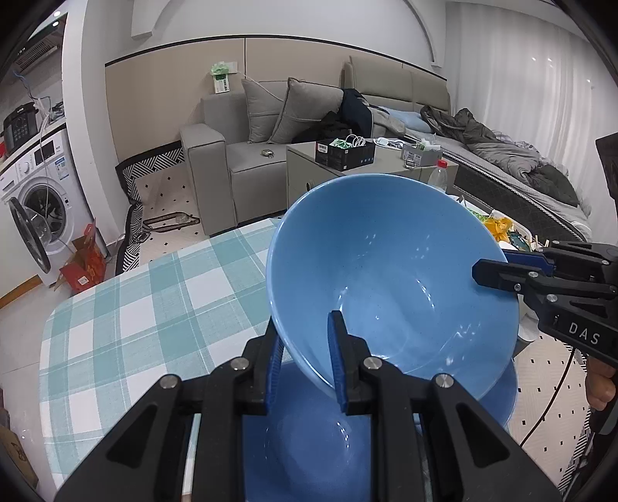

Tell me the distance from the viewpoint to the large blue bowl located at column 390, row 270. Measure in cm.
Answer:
19.5 centimeters
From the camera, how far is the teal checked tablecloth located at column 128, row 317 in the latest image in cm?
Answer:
32.6 centimeters
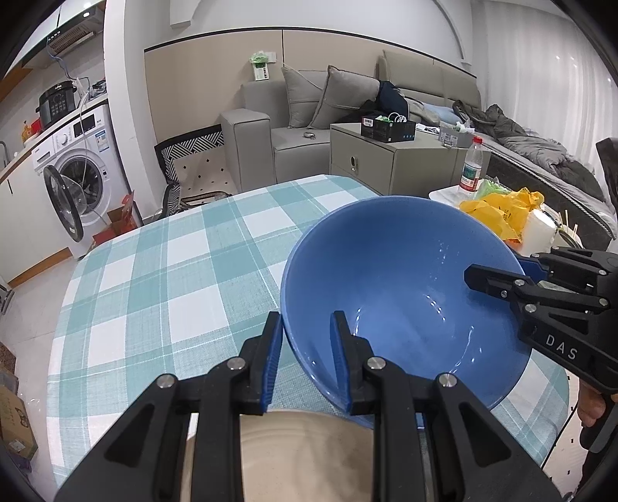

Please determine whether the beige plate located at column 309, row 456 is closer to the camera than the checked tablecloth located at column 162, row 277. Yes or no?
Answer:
yes
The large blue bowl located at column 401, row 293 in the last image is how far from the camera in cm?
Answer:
19.8 centimeters
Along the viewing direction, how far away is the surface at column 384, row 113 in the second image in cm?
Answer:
127.1 centimeters
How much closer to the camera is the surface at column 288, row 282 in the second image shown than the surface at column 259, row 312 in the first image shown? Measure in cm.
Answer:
21.9 centimeters
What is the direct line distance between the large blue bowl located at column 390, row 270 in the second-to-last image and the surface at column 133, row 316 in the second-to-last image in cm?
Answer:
41.7 centimeters
